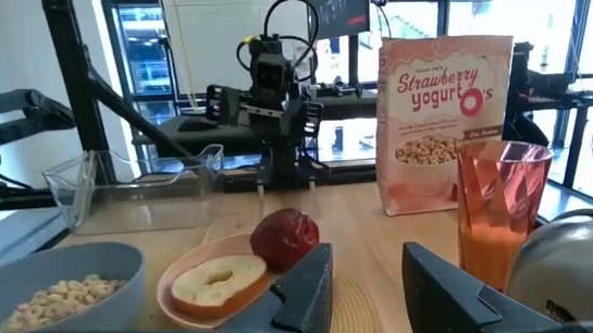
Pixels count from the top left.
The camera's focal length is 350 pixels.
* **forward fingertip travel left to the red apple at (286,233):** 0.28 m.
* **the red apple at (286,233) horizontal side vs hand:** Left.
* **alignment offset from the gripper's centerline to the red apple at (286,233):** Left: 0.07 m; down: 0.13 m.
